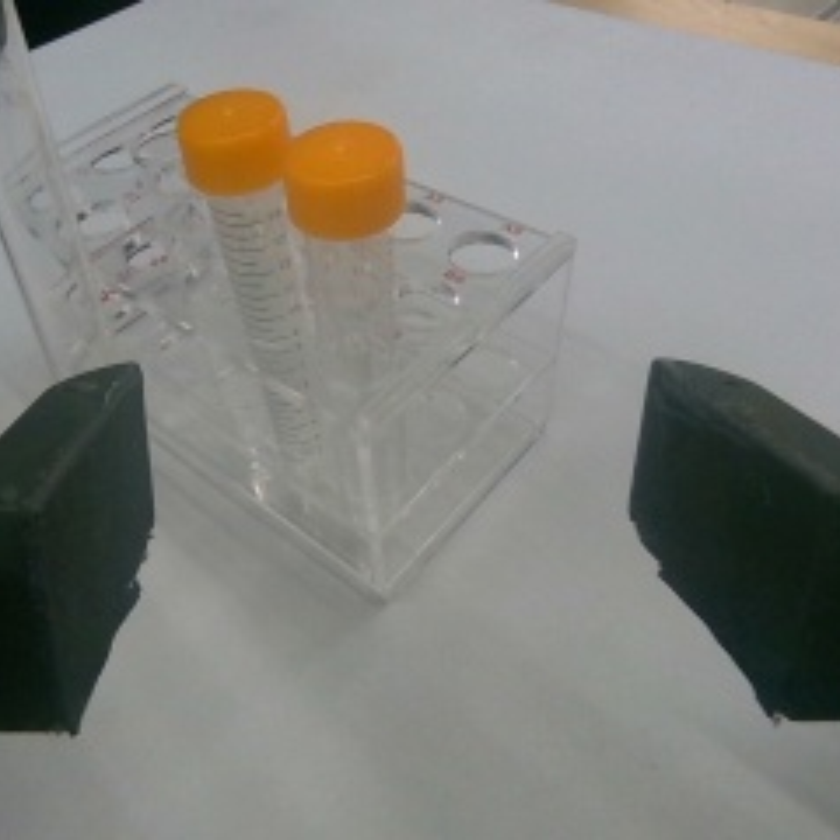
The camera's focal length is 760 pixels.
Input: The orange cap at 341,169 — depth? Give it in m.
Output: That's 0.125 m.
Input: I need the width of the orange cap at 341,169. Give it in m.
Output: Best guess: 0.019 m.
